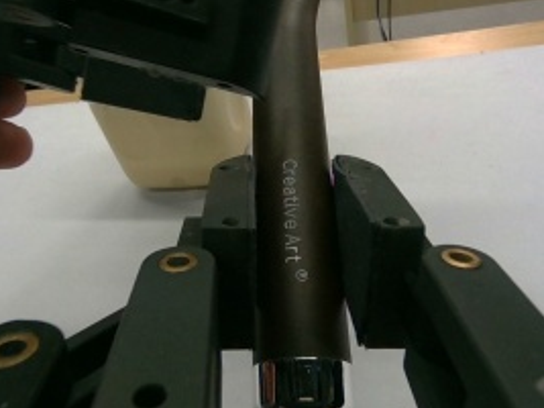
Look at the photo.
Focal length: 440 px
Input: Depth of the comb located at (294,213) from the viewer?
Output: 3.3 inches
Input: Distance of the spot at pixel (274,202) relative to the comb located at (294,213)?
Output: 0.2 inches
Input: From the camera's point of view, which is nearer: the spot at pixel (424,333) or the spot at pixel (25,125)?
Output: The spot at pixel (424,333)
Input: Tell me if the spot at pixel (276,82) is beyond 3 inches from the camera. Return a boolean.
Output: True
Input: What's the distance from my viewpoint to the spot at pixel (274,202)?
Output: 3.4 inches
